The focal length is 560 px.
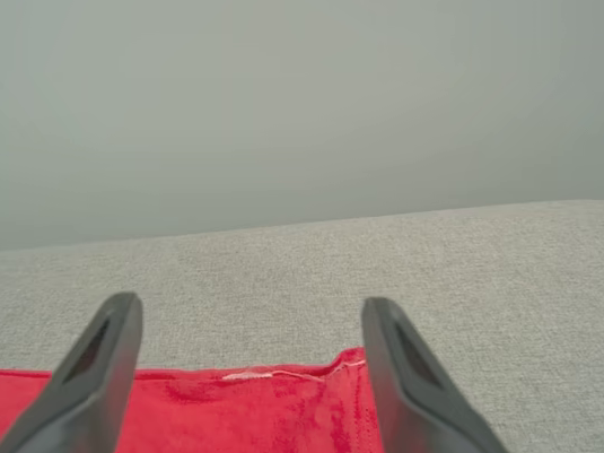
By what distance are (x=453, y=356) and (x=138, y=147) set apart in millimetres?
465

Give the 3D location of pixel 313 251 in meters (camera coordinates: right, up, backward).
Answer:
(0.008, -0.019, -0.424)

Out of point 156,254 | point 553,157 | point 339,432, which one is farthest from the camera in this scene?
point 553,157

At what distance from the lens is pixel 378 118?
0.621 m

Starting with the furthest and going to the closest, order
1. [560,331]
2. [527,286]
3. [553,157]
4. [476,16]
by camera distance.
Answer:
[553,157] > [476,16] > [527,286] > [560,331]

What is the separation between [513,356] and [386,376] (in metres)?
0.242

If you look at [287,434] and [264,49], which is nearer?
[287,434]

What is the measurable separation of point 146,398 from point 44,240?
1.696ft

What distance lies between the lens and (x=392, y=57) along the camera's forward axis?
23.20 inches

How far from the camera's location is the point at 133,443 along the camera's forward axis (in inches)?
10.03

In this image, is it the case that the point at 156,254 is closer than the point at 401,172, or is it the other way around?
the point at 156,254

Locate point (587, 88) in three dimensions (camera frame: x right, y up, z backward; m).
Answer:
(0.285, 0.137, -0.603)

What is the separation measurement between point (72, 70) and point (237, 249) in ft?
1.069

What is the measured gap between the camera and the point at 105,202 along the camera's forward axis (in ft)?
2.242

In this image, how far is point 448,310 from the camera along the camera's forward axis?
344 mm

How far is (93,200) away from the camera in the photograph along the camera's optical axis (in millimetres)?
682

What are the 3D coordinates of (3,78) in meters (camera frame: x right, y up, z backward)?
(-0.340, 0.170, -0.607)

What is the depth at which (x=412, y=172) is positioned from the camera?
2.138ft

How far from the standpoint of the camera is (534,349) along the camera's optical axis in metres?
0.311

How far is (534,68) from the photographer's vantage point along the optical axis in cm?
59.4

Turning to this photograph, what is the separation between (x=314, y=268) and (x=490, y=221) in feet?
0.509

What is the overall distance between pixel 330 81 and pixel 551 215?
0.259m
